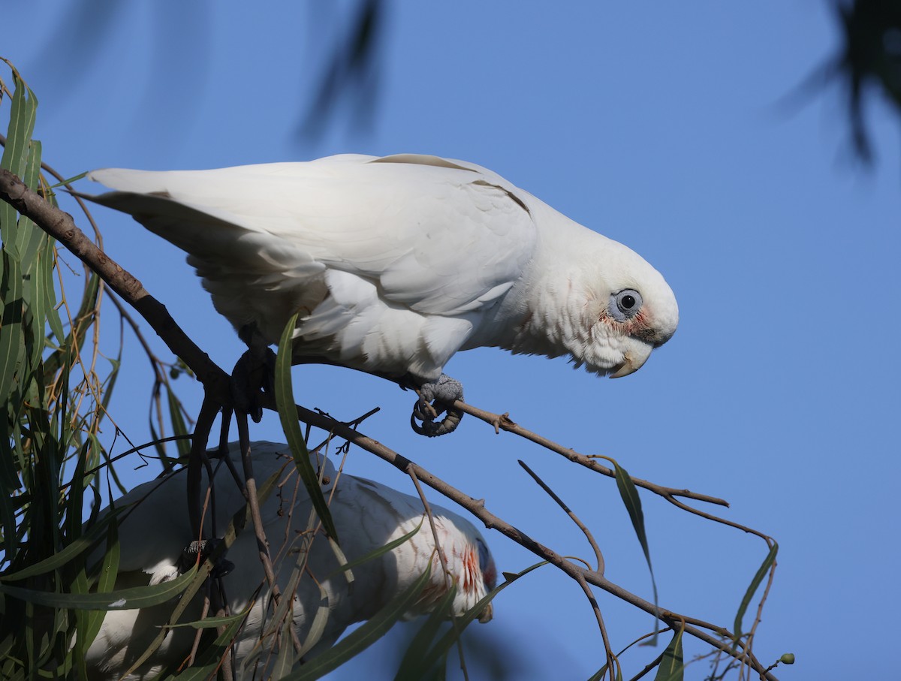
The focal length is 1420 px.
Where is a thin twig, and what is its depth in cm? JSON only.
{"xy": [569, 514], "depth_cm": 83.3}
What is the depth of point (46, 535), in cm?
95.3
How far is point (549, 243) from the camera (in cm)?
109.9
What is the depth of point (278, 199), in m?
0.927
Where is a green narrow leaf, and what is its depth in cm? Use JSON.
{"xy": [294, 429], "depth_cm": 81.9}
